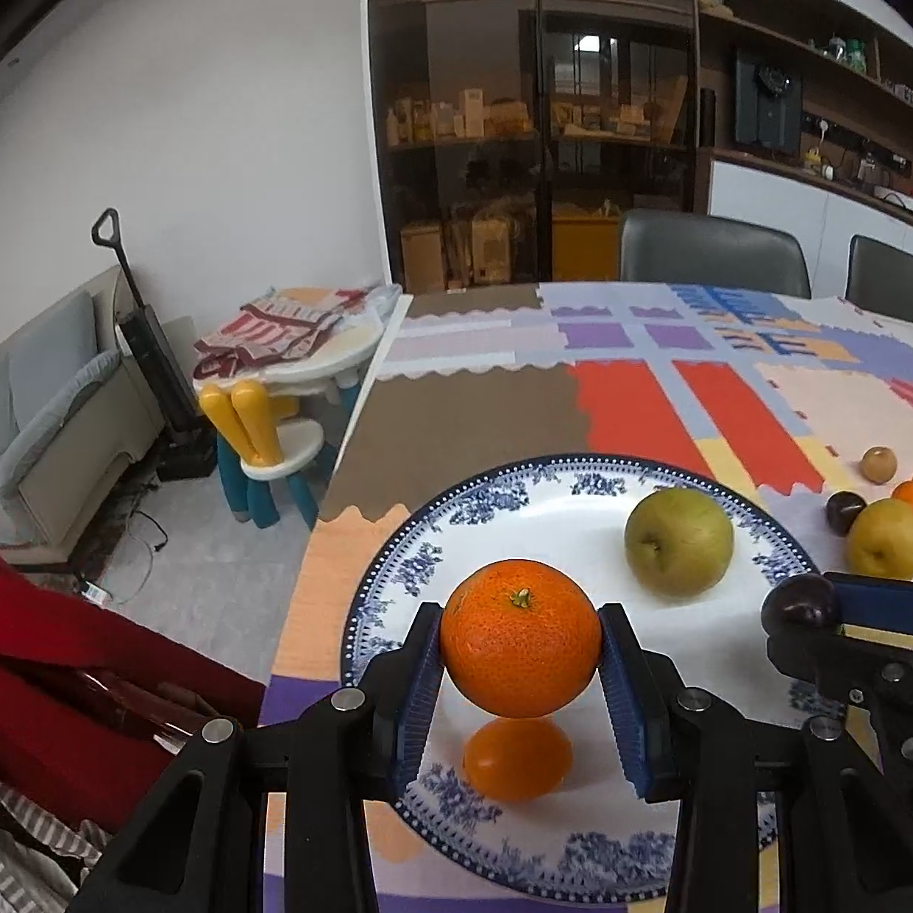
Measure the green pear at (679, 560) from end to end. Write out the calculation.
Actual size ≈ 4.6 cm
Opposite edges: (679, 487), (679, 600)
Apparent size = 600 - 487 = 113 px
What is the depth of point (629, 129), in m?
0.889
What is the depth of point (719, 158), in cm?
79.6
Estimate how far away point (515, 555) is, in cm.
21.2
